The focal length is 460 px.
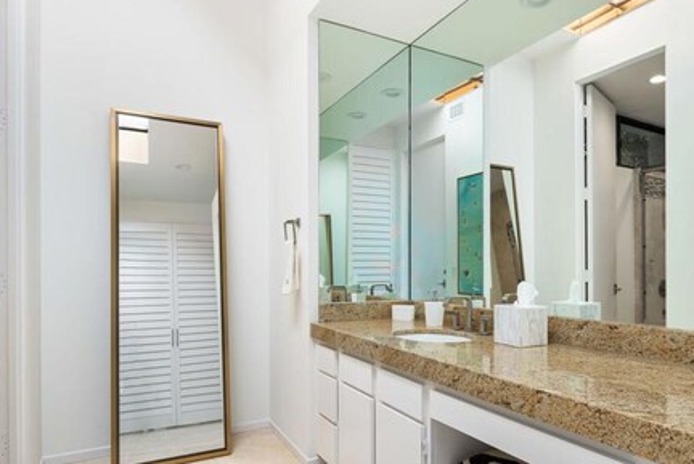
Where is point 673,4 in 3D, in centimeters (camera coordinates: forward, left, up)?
(145, -106, 74)

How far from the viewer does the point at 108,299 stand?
9.85 ft

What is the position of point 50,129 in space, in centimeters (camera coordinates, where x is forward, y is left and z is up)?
(296, 174, 60)

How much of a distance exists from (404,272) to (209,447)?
1666 millimetres

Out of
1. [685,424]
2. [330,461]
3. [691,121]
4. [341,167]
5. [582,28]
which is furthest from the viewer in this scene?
[341,167]

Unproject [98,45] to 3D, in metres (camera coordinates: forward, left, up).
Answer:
(3.10, 1.52, 1.14)

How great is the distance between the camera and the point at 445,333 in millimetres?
2227

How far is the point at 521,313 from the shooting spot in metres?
1.69

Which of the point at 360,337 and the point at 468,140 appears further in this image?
the point at 468,140

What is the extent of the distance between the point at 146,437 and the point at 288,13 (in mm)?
2831

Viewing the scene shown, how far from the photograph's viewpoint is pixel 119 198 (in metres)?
2.98

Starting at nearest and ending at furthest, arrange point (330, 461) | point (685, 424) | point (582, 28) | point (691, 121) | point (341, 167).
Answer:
point (685, 424)
point (691, 121)
point (582, 28)
point (330, 461)
point (341, 167)

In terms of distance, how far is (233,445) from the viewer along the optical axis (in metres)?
3.00

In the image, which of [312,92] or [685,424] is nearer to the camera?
[685,424]

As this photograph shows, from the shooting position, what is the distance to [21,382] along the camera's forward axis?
2332mm

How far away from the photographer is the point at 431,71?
2.86m

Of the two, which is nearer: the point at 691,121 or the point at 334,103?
the point at 691,121

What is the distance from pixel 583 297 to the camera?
5.46 feet

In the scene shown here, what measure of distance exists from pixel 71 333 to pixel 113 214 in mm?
765

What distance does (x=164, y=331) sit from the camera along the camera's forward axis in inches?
119

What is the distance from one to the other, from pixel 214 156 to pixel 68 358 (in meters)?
1.55

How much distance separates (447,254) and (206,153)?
177 cm

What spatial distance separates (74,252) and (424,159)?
222 centimetres
